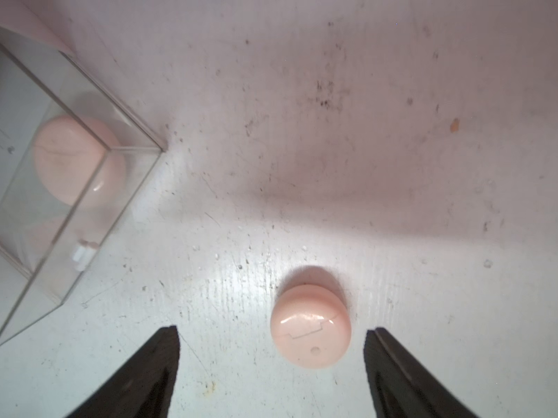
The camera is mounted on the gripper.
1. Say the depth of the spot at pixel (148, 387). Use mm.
78
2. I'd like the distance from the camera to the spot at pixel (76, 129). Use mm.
137
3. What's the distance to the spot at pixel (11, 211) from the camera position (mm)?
170
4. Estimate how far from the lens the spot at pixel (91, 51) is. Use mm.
139
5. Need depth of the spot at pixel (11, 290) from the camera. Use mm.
185
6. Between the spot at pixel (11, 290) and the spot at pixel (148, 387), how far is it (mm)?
201
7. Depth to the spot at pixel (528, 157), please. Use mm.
124
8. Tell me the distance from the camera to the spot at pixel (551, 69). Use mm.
115
